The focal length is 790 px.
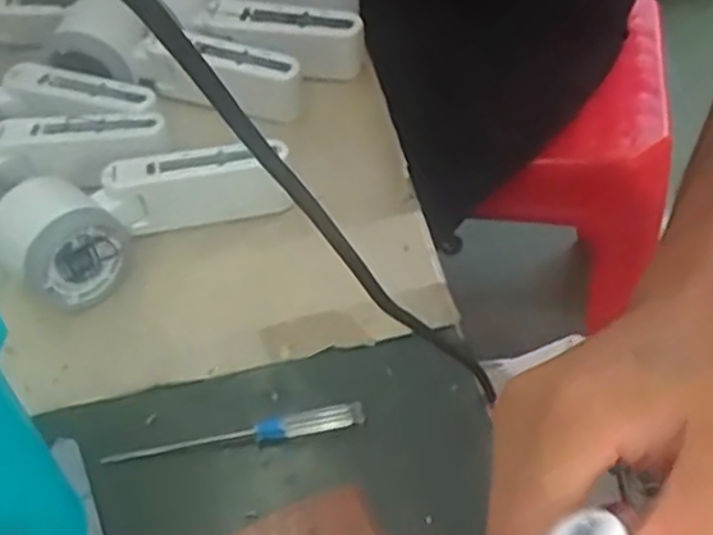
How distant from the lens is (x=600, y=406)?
241 millimetres

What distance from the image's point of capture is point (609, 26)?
0.744 m

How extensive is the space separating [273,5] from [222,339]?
0.244 meters

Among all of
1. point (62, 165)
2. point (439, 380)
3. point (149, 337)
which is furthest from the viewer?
point (62, 165)

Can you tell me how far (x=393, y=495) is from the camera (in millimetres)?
353

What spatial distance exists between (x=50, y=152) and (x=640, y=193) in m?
0.547

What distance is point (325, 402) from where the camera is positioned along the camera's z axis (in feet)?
1.251

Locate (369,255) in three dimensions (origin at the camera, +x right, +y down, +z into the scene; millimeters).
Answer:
(7, -7, 443)

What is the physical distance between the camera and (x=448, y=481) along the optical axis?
35.5 cm

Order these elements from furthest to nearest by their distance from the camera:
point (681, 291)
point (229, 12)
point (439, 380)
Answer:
point (229, 12) > point (439, 380) > point (681, 291)

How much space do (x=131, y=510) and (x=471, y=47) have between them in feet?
1.677

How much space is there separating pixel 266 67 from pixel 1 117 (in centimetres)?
16.8

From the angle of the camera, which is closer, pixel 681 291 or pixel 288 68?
pixel 681 291

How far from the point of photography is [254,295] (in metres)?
0.433

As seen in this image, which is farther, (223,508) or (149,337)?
(149,337)

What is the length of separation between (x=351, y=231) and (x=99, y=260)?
141mm

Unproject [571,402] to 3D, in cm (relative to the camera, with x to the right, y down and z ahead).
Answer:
(6.7, 4.2, 24.5)

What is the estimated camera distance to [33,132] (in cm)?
46.9

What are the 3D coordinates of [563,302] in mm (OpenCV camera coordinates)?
(327, 56, 1245)

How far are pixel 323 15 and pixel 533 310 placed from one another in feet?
2.671

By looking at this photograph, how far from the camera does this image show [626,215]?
78.7 cm

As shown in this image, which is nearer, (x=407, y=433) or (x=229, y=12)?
(x=407, y=433)

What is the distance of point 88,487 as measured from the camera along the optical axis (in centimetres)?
36.8
